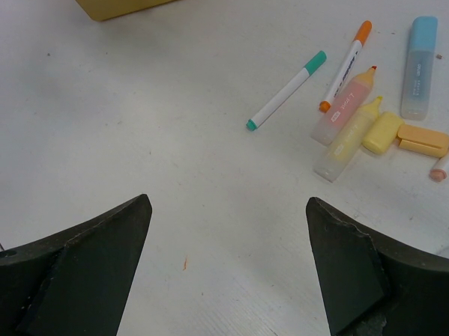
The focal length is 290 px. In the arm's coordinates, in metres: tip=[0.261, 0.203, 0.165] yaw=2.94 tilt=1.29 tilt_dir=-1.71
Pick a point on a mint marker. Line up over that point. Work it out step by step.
Mint marker: pixel (317, 61)
Spot straight below the gripper: (266, 246)
Gap right in the picture ≈ 0.067 m
Gap up in the picture ≈ 0.201 m
Picture right, in the arm's axes = (cos(yaw), sin(yaw)) = (cos(2.94), sin(2.94)) = (-0.980, 0.200)
Picture up, in the arm's axes = (-sin(yaw), cos(yaw)) = (-0.200, -0.980)
Move = gap right * picture right + gap up * picture up = 0.067 * (-0.980, 0.200) + 0.201 * (-0.200, -0.980) = (-0.106, -0.184) m
New position = tip + move = (0.261, 0.203) + (-0.106, -0.184) = (0.155, 0.019) m
Distance to move = sqrt((-0.106)^2 + (-0.184)^2) = 0.212 m
Lined up to begin with (within 0.02 m)? 0.212 >= 0.02, so no
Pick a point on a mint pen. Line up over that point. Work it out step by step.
Mint pen: pixel (417, 82)
Spot straight below the gripper: (266, 246)
Gap right in the picture ≈ 0.159 m
Gap up in the picture ≈ 0.151 m
Picture right, in the arm's axes = (cos(yaw), sin(yaw)) = (cos(2.94), sin(2.94)) = (-0.980, 0.200)
Picture up, in the arm's axes = (-sin(yaw), cos(yaw)) = (-0.200, -0.980)
Move = gap right * picture right + gap up * picture up = 0.159 * (-0.980, 0.200) + 0.151 * (-0.200, -0.980) = (-0.186, -0.116) m
New position = tip + move = (0.261, 0.203) + (-0.186, -0.116) = (0.075, 0.087) m
Distance to move = sqrt((-0.186)^2 + (-0.116)^2) = 0.219 m
Lined up to begin with (within 0.02 m)? 0.219 >= 0.02, so no
